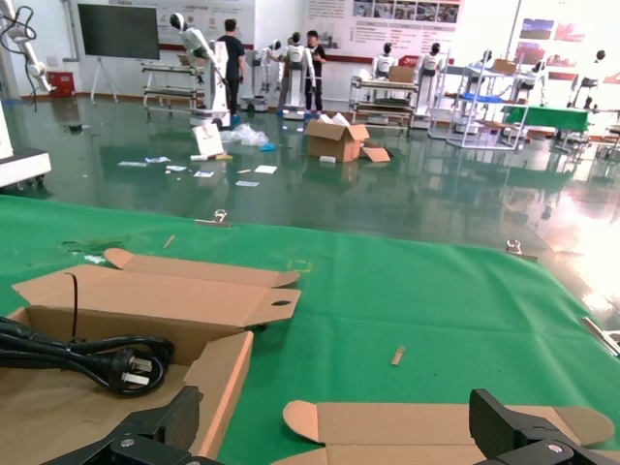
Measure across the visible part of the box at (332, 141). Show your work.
Actual size ≈ 55.2 cm
Edges: (308, 139), (359, 144)
Apparent size = √((359 − 308)² + (144 − 139)²) = 51 px
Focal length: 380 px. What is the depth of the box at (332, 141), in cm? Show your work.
Depth = focal length × actual size ÷ apparent size = 380 × 55.2 ÷ 51 = 411.3 cm
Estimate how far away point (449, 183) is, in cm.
371.1
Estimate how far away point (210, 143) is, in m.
3.84
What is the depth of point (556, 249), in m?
2.68
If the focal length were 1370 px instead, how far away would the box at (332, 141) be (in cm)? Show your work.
Depth = focal length × actual size ÷ apparent size = 1370 × 55.2 ÷ 51 = 1482.8 cm
